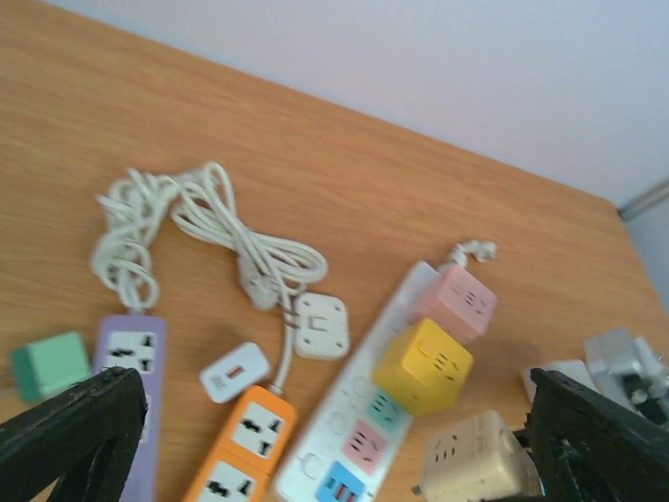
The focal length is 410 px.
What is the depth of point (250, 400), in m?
0.34
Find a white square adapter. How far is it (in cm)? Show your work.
Location: (243, 366)
Opposite edges: (206, 391), (262, 354)
Apparent size = sqrt((262 - 206)**2 + (391 - 354)**2) = 67 px
True size ~ 5.1 cm
Depth = focal length * true size / apparent size = 410 * 5.1 / 67 = 31.2 cm
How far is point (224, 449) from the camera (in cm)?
31.2
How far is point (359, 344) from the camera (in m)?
0.44
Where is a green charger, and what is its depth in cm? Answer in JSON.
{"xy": [49, 365], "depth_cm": 29.8}
